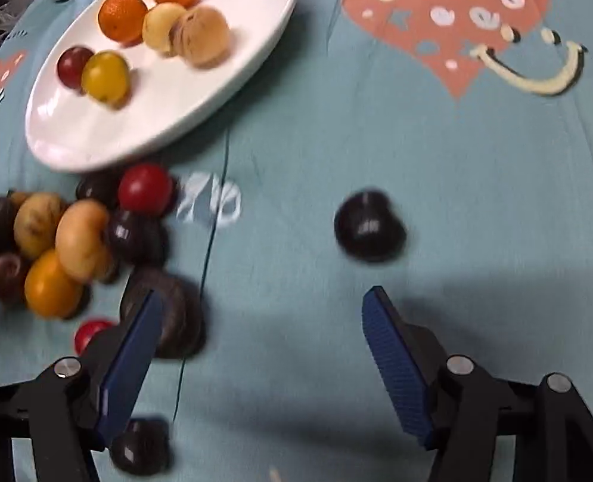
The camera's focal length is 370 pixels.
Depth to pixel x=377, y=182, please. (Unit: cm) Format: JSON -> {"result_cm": 17.1}
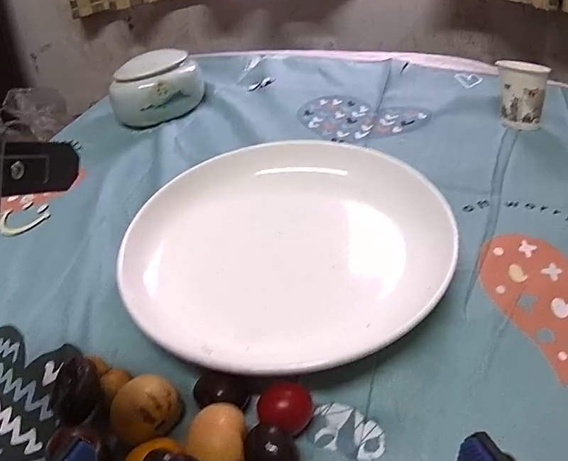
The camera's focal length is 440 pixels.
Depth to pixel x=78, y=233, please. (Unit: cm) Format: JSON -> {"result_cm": 39.9}
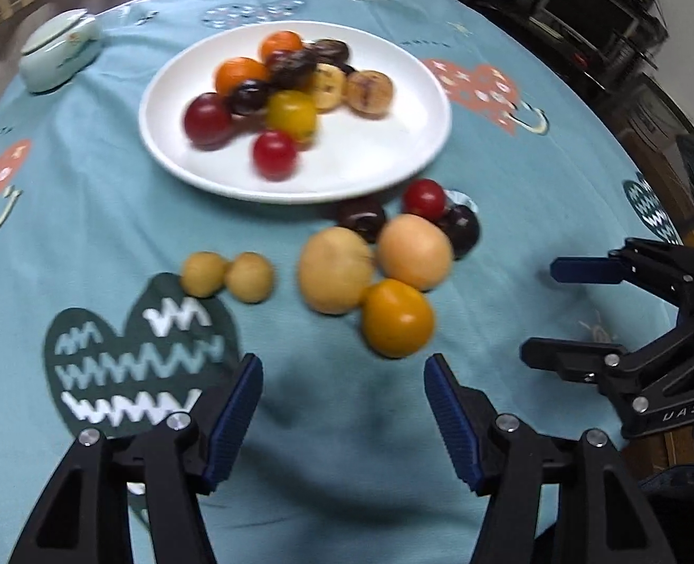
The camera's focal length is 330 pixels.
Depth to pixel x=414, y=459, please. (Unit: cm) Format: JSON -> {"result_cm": 15.6}
